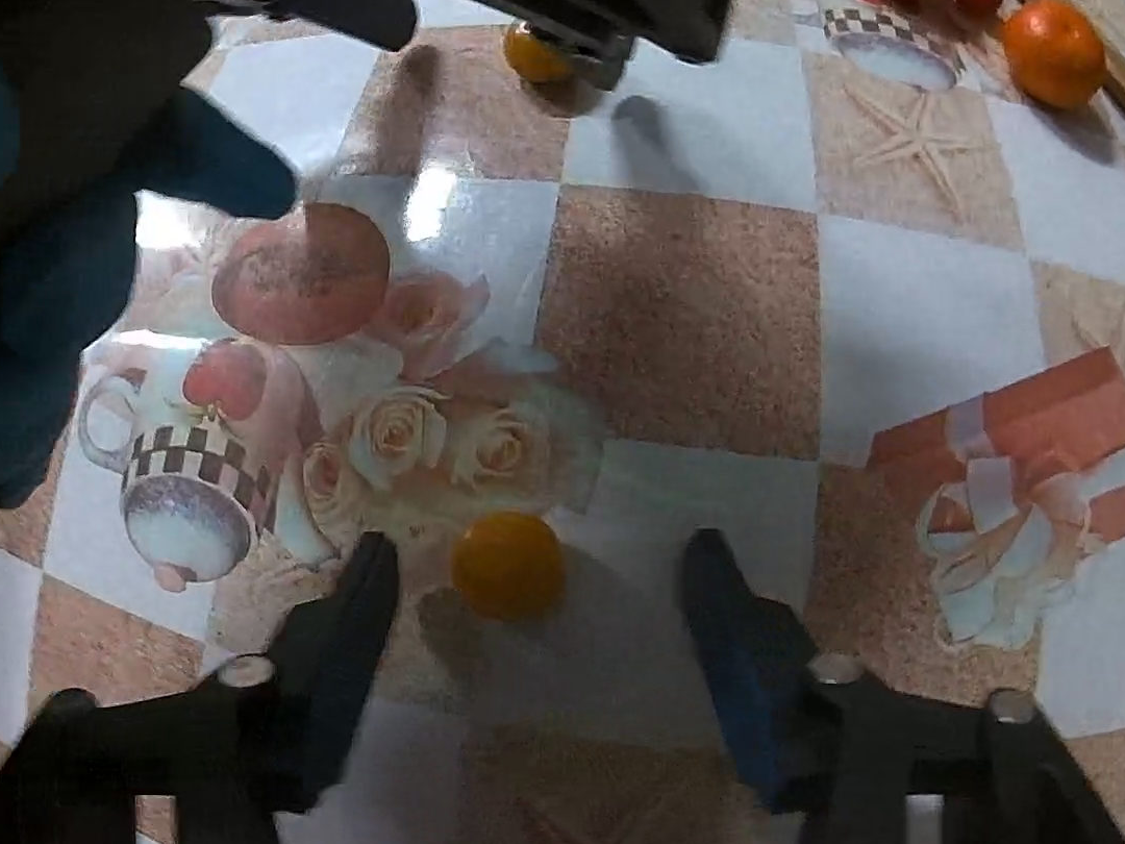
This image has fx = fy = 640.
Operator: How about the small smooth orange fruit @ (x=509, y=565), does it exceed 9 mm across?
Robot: Yep
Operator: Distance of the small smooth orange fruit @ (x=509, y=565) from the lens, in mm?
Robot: Approximately 112 mm.
